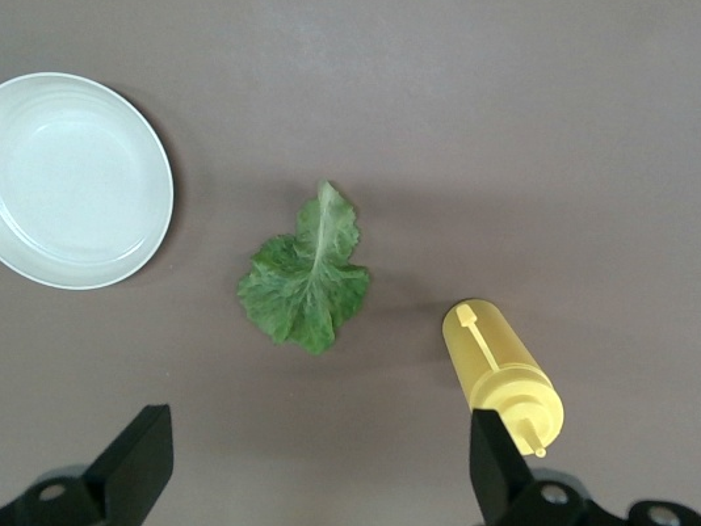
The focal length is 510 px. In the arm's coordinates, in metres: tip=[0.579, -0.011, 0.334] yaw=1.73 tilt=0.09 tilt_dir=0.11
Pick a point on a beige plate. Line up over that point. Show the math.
Beige plate: pixel (62, 181)
Going straight down, the gripper lands at: (346, 231)
Offset right in the picture ≈ -0.269 m
Offset up in the picture ≈ 0.049 m
Picture right, in the arm's axes = (cos(yaw), sin(yaw)) = (cos(1.73), sin(1.73)) = (-0.159, 0.987)
Picture up, in the arm's axes = (-sin(yaw), cos(yaw)) = (-0.987, -0.159)
Move = offset right × picture right + offset up × picture up = -0.269 × (-0.159, 0.987) + 0.049 × (-0.987, -0.159) = (-0.006, -0.273) m
Target = tip + move = (0.579, -0.011) + (-0.006, -0.273) = (0.573, -0.284) m
Distance to move = √((-0.006)² + (-0.273)²) = 0.273 m
Lined up before the move (within 0.02 m)? 0.273 ≥ 0.02, so no
